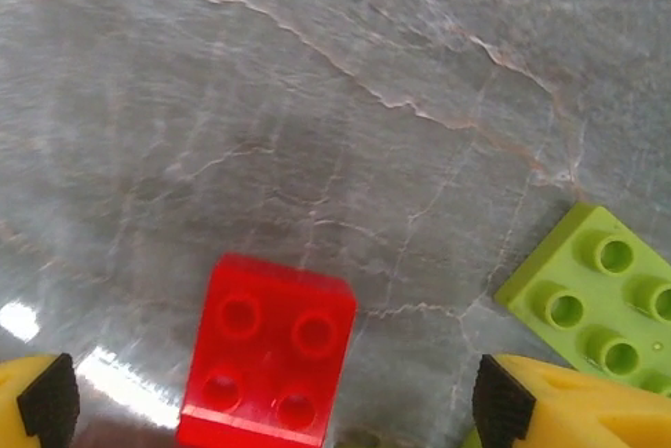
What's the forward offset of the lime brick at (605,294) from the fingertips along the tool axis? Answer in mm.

28 mm forward.

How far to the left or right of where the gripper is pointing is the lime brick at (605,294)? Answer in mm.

It's 75 mm right.

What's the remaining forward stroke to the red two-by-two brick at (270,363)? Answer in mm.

Approx. 15 mm.

